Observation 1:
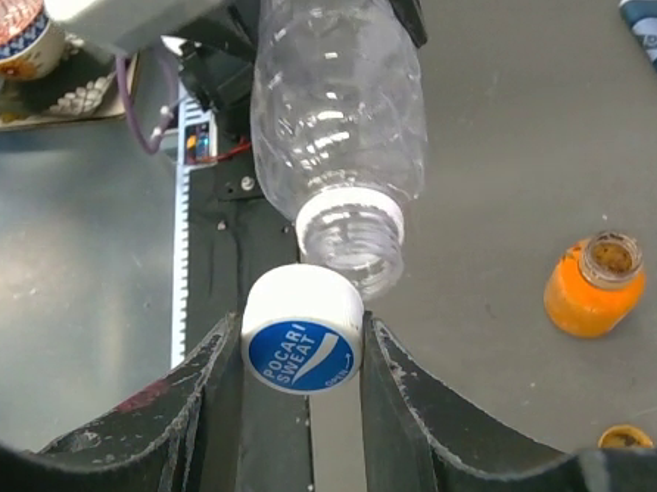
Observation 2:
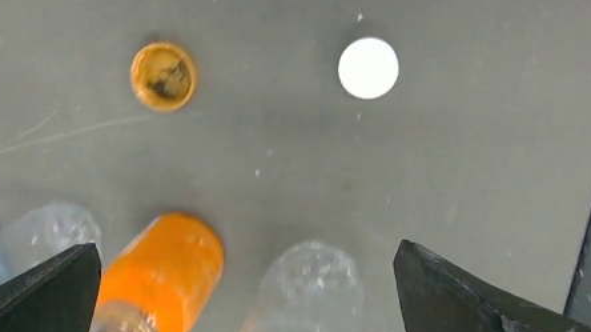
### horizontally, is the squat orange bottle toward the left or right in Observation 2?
left

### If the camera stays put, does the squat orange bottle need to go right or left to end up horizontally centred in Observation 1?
left

